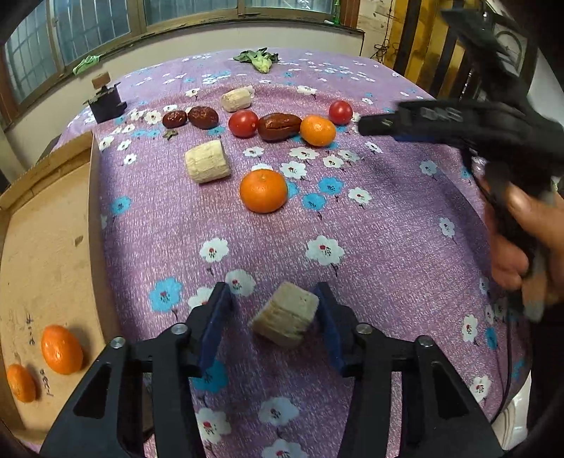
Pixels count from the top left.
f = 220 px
the surface at <368, 313> further from lens than the surface at <216, 141>
Answer:
No
Now find how far the surface at <127, 328> is from the surface at <216, 141>. Reply in plain English.
Answer:
The estimated distance from the surface at <127, 328> to the surface at <216, 141> is 14.7 cm.
Which is at less depth: the surface at <158, 186> or the surface at <306, 271>? Reply in plain English.
Answer:
In the comparison between the surface at <158, 186> and the surface at <306, 271>, the closer to the camera is the surface at <306, 271>.
Guess how far the surface at <260, 411> is from the lens. Reply in plain English.
Answer:
The surface at <260, 411> is at a depth of 8.6 cm.
From the viewpoint of this shot, is the surface at <127, 328> under 6 cm away?
Answer:
No
Estimate depth: the surface at <237, 284>. Reply in plain English.
Answer:
The distance between the lens and the surface at <237, 284> is 12.8 cm.
Work out how far the surface at <368, 313> is from the surface at <237, 284>. Reply in plain English.
Answer:
Measured in 3D, the distance from the surface at <368, 313> to the surface at <237, 284> is 8.3 cm.
